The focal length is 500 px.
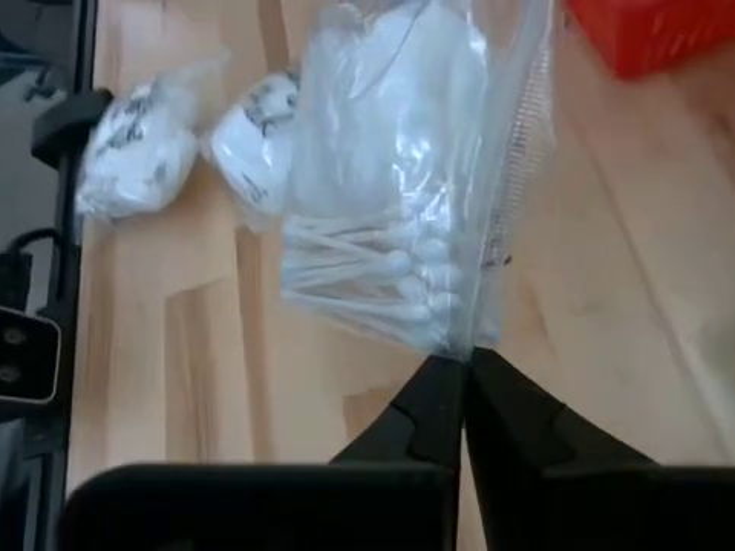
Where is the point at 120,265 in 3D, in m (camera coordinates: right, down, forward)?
(-0.133, -0.005, 0.282)

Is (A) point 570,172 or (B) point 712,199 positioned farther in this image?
(A) point 570,172

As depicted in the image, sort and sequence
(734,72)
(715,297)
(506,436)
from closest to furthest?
(506,436)
(715,297)
(734,72)

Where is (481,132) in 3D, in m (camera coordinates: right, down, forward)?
(0.024, -0.030, 0.101)

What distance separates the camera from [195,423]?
0.231 meters

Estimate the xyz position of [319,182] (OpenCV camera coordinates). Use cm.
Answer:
(-1.1, -2.1, 11.7)

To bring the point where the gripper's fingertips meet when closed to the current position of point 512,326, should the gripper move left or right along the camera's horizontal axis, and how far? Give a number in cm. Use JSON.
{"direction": "right", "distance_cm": 3.7}

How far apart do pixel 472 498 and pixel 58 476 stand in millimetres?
195

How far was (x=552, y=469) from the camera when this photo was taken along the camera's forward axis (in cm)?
5.6

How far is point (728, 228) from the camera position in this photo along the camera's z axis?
0.588ft

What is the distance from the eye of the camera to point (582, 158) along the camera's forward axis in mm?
211

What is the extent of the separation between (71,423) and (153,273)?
0.082 metres

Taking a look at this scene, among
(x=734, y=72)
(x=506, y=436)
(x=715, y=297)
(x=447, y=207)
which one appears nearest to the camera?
(x=506, y=436)

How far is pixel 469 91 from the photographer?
102 mm

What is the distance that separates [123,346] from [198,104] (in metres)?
0.135

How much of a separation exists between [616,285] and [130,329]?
0.232m

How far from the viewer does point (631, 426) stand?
0.552ft

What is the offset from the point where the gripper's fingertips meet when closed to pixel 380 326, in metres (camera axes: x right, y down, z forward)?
(-0.018, -0.007, 0.003)

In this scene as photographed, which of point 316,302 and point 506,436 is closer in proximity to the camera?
point 506,436

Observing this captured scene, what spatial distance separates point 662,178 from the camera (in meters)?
0.195

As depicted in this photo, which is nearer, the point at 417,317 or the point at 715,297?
the point at 417,317

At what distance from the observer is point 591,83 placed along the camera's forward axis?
8.75 inches

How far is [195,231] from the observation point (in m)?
0.272

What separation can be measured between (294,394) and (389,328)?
0.123 metres

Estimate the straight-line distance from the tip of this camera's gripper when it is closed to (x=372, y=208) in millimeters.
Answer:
39

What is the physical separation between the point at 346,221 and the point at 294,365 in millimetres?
126

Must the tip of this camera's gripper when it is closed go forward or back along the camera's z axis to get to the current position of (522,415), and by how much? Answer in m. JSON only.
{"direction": "back", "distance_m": 0.037}
